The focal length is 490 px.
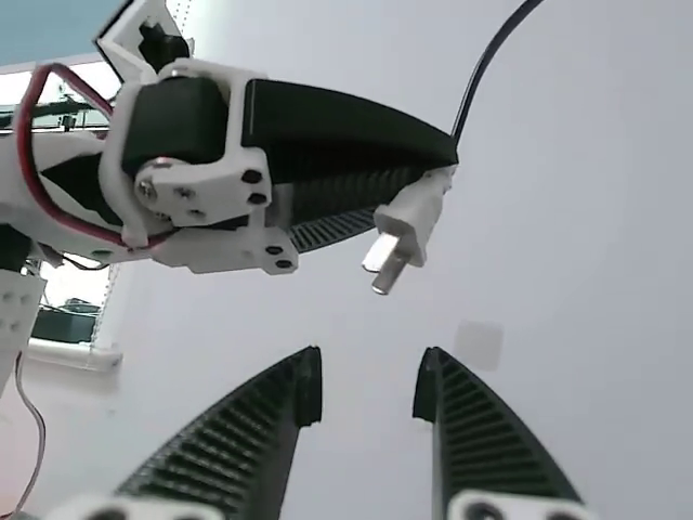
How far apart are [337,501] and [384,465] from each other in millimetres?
76

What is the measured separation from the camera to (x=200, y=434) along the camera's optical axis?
0.091m

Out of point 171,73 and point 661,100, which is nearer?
point 171,73

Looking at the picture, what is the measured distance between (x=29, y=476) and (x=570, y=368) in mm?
882

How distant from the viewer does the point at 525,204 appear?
0.609 meters

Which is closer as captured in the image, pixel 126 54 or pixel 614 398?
pixel 126 54

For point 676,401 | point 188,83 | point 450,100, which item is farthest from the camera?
point 450,100

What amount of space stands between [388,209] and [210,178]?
0.147 feet

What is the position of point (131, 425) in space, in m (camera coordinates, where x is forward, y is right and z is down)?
(0.767, -0.351, 0.257)

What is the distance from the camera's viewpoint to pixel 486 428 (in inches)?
3.71

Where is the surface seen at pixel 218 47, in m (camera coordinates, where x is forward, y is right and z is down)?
(0.881, -0.247, -0.384)

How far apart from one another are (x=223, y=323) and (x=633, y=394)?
0.539 m

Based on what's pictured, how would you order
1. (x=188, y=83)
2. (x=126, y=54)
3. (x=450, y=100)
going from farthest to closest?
(x=450, y=100), (x=126, y=54), (x=188, y=83)

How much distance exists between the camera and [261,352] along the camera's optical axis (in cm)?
68.6

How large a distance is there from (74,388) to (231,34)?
672 millimetres

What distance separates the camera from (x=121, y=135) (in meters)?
0.126

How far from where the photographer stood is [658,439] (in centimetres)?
50.9

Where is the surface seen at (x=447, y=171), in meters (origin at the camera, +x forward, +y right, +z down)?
(0.138, 0.026, -0.025)

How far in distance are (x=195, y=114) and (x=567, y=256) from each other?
541 millimetres

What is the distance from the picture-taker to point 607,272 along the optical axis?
0.558 m

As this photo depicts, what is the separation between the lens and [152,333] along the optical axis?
0.786 m

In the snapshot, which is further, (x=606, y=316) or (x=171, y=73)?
(x=606, y=316)

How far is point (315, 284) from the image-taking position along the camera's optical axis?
0.681m
